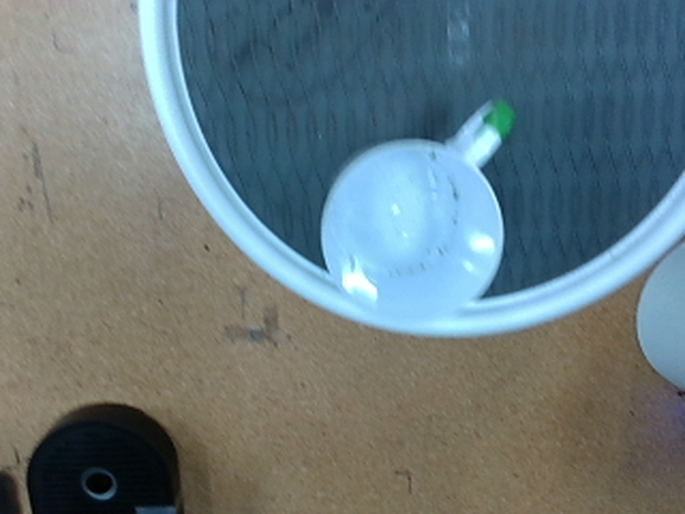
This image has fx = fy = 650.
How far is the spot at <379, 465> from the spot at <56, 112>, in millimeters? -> around 392 mm
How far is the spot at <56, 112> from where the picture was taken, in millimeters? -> around 492 mm
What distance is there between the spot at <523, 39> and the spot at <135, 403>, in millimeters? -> around 424 mm
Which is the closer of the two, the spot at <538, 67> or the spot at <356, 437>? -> the spot at <538, 67>
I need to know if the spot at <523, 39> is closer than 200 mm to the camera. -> no
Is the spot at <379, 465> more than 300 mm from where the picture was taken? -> yes
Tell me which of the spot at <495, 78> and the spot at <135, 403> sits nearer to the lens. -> the spot at <495, 78>
